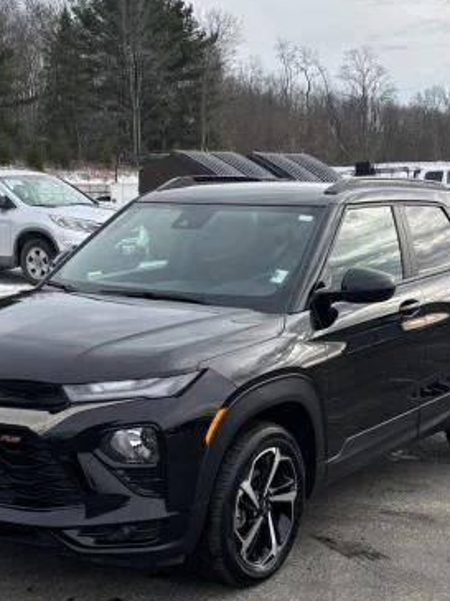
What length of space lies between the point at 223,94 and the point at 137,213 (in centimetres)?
6371

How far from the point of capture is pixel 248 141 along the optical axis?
77914 mm

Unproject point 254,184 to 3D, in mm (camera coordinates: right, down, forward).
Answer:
(163, -637, 6048)

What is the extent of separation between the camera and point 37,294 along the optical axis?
527 cm

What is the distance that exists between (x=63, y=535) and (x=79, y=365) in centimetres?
66

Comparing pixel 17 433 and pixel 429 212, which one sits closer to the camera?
pixel 17 433

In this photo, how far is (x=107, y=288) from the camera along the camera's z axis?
17.2 ft

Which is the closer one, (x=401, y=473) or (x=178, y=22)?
(x=401, y=473)

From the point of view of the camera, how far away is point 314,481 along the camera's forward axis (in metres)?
4.81

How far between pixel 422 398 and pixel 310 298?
1.22 meters

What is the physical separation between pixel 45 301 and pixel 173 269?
2.18 ft

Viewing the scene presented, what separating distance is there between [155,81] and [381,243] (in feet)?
192

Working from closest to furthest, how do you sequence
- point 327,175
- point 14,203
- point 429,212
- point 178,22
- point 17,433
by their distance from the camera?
point 17,433
point 429,212
point 14,203
point 327,175
point 178,22

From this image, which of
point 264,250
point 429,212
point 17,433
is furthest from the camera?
point 429,212

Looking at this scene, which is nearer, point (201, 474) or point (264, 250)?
point (201, 474)

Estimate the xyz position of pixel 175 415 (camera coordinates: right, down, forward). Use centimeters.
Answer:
(-19, 44, 404)

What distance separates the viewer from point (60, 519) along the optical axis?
12.9ft

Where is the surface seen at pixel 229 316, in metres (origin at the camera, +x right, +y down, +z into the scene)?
(0.02, 0.07, 4.68)

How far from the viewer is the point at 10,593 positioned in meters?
4.33

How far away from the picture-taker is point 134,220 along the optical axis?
5895mm

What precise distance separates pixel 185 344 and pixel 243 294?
2.40 ft

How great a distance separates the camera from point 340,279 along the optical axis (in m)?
5.12

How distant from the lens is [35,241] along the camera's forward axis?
15.2 m
